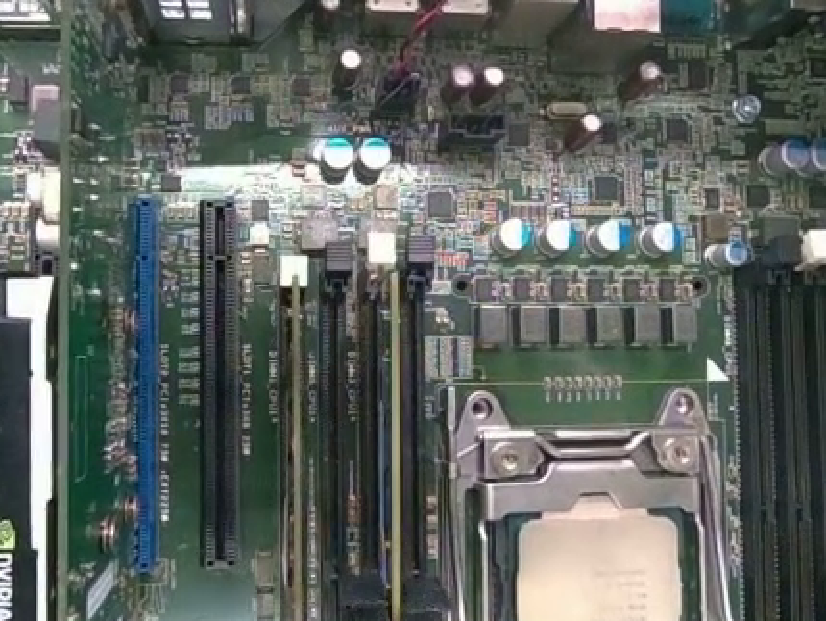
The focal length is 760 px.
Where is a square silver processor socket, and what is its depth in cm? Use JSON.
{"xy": [596, 558], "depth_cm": 19.4}
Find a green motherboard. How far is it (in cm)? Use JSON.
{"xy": [538, 133], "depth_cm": 20.6}
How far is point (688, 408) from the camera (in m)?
0.21
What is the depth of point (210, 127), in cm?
19.7
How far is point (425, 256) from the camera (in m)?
0.18
